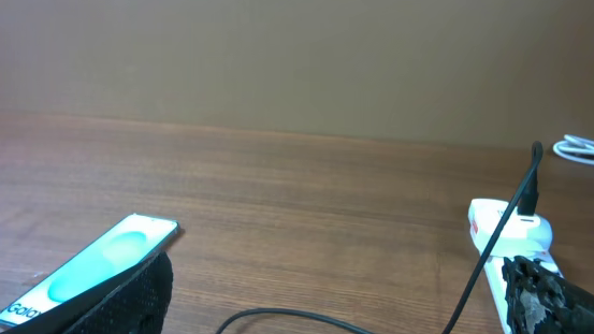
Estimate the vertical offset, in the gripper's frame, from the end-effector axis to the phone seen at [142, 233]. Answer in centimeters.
down 17 centimeters
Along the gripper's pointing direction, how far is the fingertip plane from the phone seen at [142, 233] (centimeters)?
22 centimeters
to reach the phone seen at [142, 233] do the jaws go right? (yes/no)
no
